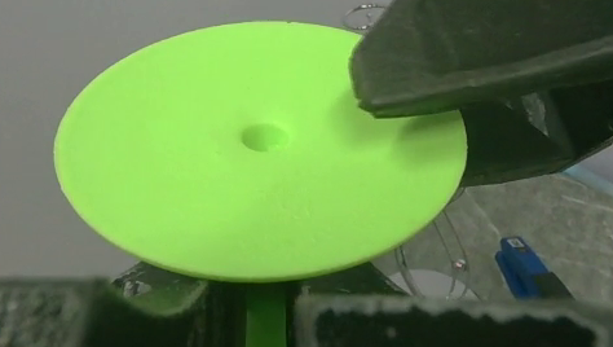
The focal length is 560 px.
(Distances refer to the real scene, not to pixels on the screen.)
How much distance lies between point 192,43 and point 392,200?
59mm

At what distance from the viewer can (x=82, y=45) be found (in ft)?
1.93

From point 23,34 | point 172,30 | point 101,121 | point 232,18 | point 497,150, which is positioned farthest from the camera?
point 232,18

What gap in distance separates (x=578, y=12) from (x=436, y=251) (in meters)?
0.66

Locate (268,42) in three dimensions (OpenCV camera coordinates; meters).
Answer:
(-0.009, -0.029, 0.123)

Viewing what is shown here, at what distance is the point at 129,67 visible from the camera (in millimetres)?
115

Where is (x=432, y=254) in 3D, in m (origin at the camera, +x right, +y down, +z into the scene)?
(0.161, 0.101, 0.725)

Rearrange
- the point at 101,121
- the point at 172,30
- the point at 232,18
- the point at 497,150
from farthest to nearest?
the point at 232,18 → the point at 172,30 → the point at 497,150 → the point at 101,121

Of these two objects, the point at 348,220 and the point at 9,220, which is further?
the point at 9,220

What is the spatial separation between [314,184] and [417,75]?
0.03m

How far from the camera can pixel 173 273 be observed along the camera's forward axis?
8.5cm

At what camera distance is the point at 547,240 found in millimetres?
729

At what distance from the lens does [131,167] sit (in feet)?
0.31

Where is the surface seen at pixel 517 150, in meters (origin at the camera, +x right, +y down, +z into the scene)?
(0.059, -0.007, 0.157)

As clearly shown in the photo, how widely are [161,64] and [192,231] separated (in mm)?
46

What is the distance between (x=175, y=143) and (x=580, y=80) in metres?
0.07

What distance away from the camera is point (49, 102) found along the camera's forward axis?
22.96 inches

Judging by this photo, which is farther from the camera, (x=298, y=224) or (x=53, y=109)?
(x=53, y=109)

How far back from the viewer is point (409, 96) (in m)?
0.09

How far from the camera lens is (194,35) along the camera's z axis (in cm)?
12.3

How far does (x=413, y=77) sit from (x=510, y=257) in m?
0.63

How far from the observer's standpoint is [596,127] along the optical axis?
0.16 metres
